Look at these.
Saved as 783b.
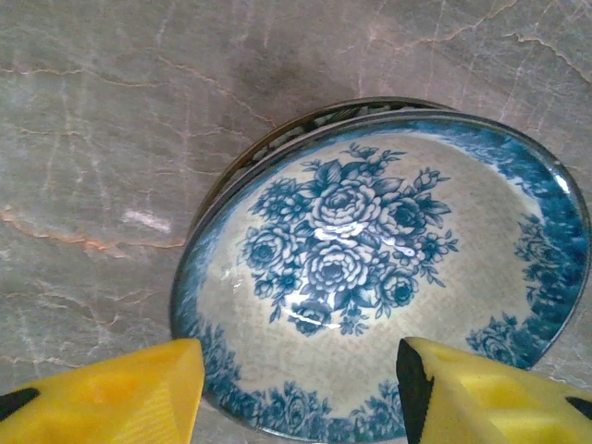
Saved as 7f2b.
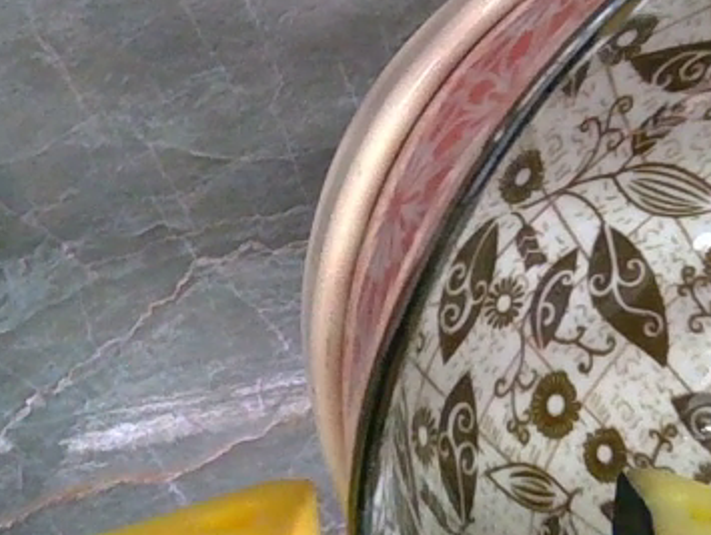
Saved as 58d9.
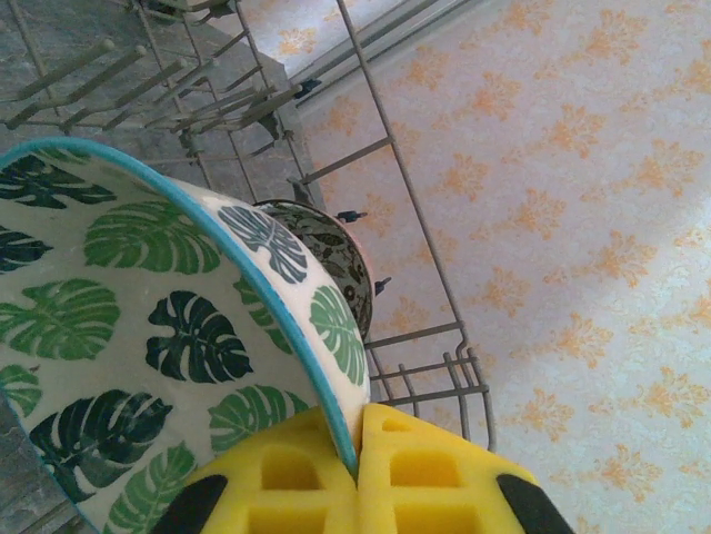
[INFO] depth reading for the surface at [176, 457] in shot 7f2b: 16 cm.
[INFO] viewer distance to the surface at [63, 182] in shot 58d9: 10 cm.
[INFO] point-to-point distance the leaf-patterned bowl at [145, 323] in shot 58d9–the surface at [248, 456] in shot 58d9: 9 cm.
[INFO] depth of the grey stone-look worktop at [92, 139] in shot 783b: 15 cm.
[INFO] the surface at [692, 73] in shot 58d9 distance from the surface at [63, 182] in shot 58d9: 51 cm.
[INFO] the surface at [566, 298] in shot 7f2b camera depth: 13 cm.
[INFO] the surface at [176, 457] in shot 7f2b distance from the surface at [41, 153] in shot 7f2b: 6 cm.
